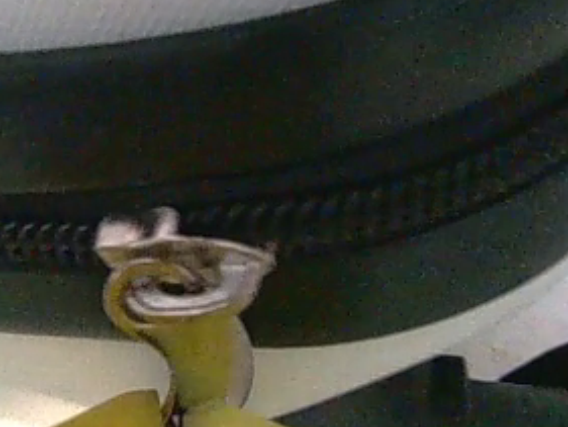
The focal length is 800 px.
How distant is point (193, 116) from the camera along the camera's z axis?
0.064 m

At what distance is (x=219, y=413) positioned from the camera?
0.282ft

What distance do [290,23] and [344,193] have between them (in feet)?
0.058

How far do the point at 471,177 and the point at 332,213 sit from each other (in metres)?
0.013

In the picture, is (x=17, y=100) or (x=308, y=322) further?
(x=308, y=322)

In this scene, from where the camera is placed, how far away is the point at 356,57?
0.206ft

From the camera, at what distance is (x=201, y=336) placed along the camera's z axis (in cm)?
7.9

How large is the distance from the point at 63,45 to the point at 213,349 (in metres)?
0.035

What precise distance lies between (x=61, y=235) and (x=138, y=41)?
21mm

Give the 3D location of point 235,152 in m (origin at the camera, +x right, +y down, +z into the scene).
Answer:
(-0.004, -0.005, 0.067)

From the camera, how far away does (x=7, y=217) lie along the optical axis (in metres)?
0.072

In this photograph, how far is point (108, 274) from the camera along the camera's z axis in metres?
0.073

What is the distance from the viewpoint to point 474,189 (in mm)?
74

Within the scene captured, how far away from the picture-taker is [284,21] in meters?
0.060

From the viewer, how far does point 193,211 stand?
7.0 cm

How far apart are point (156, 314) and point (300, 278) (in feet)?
0.045

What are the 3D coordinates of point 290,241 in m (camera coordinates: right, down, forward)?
(0.000, 0.002, 0.072)

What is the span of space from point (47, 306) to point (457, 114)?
4.3cm

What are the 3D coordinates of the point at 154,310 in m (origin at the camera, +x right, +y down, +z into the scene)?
(-0.012, 0.009, 0.074)
